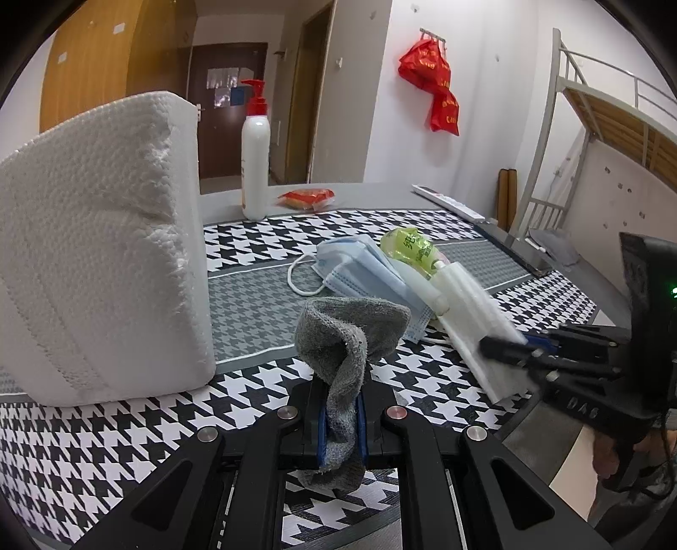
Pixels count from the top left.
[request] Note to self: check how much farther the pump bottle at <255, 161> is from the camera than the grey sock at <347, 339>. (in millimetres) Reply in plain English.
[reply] 212 millimetres.
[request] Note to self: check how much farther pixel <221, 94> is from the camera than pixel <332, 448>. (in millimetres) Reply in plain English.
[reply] 2363 millimetres.
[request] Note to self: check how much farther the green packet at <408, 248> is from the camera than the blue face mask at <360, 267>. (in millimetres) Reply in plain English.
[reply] 35 millimetres.
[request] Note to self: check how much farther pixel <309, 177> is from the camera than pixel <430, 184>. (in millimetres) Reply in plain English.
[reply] 480 millimetres.
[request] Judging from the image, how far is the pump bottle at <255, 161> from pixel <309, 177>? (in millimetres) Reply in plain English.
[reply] Roughly 1963 millimetres in a straight line.
